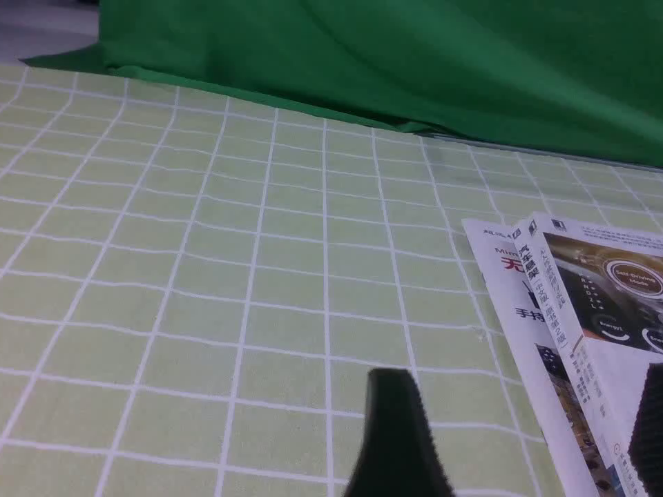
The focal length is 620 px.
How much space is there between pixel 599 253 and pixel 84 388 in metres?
0.318

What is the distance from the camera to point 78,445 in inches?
10.69

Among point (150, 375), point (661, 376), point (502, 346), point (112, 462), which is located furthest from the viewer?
point (502, 346)

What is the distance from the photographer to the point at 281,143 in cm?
57.2

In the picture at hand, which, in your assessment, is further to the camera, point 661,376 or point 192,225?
point 192,225

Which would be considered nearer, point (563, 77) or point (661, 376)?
point (661, 376)

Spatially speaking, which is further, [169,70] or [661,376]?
[169,70]

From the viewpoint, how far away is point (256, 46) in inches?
23.73

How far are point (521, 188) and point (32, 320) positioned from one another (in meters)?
0.419

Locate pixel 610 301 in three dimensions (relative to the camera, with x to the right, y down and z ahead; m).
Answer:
(0.159, 0.030, 0.367)

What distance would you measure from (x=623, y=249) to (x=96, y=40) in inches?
22.51

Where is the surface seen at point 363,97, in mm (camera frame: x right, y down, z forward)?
(32, -151, 630)

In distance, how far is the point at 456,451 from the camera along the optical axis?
0.308m

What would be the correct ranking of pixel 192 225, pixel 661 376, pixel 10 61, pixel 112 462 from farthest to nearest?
pixel 10 61
pixel 192 225
pixel 112 462
pixel 661 376

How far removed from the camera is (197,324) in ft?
1.157

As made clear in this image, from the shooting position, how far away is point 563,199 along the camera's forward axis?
1.850 feet

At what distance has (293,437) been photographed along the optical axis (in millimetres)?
298

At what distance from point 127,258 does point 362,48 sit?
324 mm

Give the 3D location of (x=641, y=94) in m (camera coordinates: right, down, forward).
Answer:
(0.299, -0.148, 0.627)

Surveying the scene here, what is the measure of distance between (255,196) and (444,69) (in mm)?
239

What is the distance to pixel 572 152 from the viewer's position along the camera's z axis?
2.135 ft

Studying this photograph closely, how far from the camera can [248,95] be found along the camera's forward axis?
0.637 metres

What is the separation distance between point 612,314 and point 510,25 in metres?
0.329
